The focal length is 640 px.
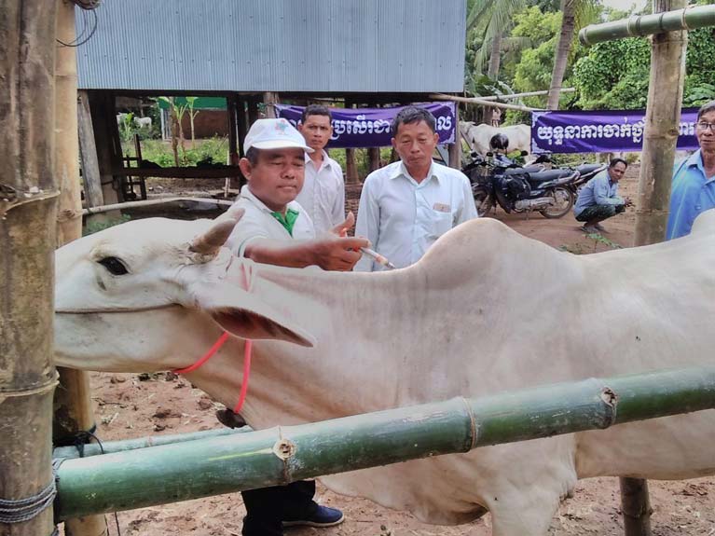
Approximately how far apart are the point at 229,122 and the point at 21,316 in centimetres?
1314

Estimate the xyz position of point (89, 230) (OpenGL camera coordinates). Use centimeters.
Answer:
(-339, 47, -804)

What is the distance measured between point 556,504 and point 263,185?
62.7 inches

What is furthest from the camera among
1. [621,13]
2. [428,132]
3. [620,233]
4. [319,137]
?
[621,13]

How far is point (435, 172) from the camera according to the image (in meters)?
3.44

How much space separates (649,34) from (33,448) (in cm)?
318

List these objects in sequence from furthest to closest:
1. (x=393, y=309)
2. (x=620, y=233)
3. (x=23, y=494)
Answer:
(x=620, y=233) > (x=393, y=309) > (x=23, y=494)

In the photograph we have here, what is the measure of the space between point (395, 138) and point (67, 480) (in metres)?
2.64

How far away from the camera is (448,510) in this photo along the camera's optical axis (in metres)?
2.16

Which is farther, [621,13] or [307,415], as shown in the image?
[621,13]

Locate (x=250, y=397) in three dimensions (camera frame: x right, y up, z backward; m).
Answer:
(-0.33, -0.40, -1.98)

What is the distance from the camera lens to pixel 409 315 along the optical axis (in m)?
2.13

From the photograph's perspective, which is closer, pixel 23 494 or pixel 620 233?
pixel 23 494

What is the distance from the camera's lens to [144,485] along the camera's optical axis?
3.60 feet

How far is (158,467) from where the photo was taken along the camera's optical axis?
111cm

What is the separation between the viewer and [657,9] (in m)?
3.16

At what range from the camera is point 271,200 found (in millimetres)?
2582

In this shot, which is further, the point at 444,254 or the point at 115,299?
the point at 444,254

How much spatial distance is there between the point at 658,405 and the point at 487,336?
71 cm

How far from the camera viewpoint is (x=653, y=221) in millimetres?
3314

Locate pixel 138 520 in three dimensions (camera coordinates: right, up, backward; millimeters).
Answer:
(-1085, -1251, -3146)

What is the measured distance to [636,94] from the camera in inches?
653

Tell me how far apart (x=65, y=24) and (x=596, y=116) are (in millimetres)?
9088
